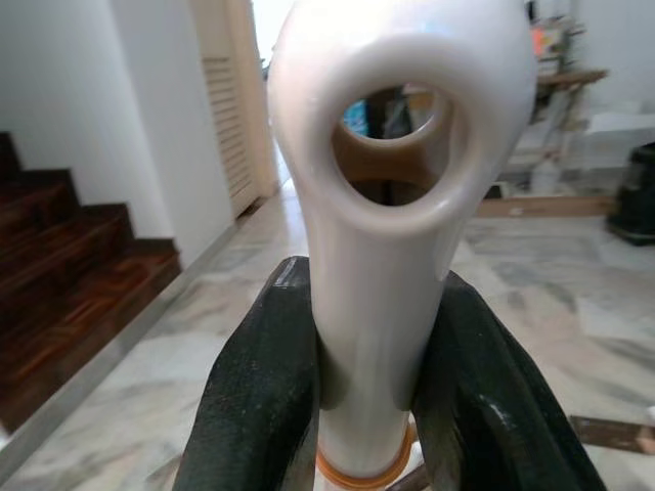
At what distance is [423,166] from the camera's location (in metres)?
0.065

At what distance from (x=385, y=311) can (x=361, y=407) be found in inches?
1.02

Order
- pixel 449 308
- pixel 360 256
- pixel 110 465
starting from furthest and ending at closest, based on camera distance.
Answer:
pixel 110 465 > pixel 449 308 > pixel 360 256

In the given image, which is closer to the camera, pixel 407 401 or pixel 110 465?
pixel 407 401

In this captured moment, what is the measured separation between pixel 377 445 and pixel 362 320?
43mm

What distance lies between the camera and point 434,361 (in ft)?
0.238

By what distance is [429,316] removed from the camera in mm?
66

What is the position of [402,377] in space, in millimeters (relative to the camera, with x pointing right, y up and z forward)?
(13, -24, 74)

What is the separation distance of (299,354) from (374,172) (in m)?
0.030

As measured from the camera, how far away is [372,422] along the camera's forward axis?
8.2 cm

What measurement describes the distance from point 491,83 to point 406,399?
0.198ft

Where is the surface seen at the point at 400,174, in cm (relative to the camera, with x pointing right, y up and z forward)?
(1.1, 1.1, 6.6)

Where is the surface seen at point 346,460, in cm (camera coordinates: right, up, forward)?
(0.4, -4.8, 9.1)

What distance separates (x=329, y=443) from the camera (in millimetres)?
89

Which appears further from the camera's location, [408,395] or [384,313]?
[408,395]

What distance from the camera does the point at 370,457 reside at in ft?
0.304

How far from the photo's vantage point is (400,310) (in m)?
0.061

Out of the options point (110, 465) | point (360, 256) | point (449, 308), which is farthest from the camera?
point (110, 465)

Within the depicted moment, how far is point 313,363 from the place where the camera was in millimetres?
62

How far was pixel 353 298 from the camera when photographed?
0.198 feet
